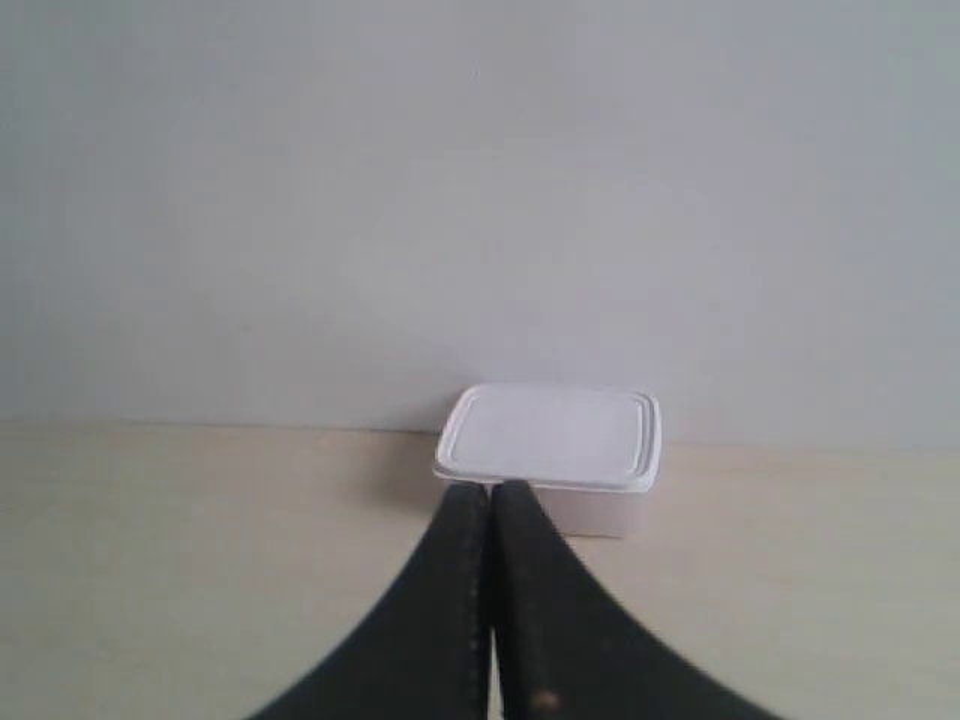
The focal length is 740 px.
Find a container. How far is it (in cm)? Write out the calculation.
Pixel: (552, 449)
Edges: (437, 447), (658, 467)
Span in pixels = √((658 - 437)² + (467 - 447)²) = 222 px
Real span ≈ 18.7 cm
Distance = focal length · real span / span in pixels = 740 · 18.7 / 222 = 62.3 cm
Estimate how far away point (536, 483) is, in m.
0.60
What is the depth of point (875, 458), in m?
0.65
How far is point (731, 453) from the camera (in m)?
0.68
